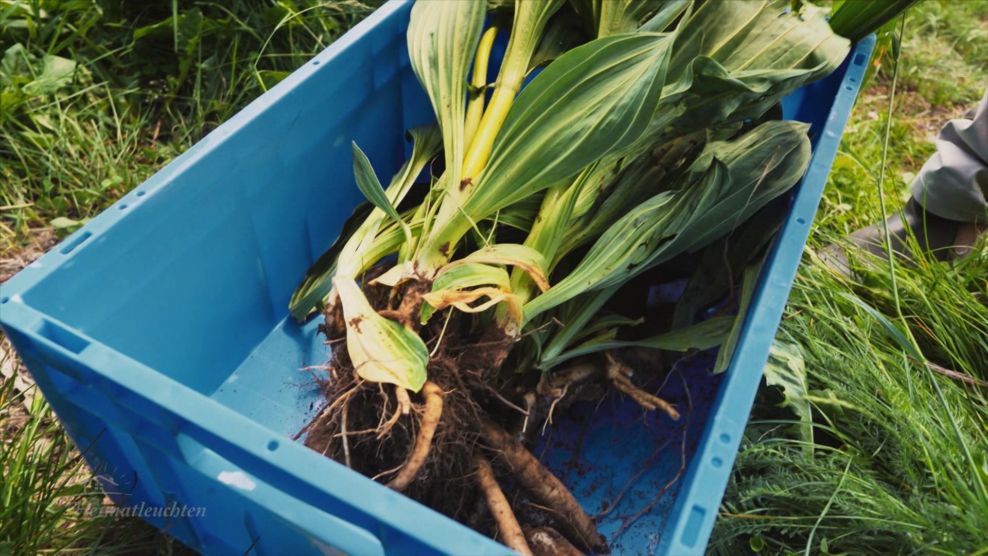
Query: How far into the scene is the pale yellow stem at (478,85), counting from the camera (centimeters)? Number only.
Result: 73.0
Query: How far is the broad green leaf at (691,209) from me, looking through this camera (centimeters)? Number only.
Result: 63.6
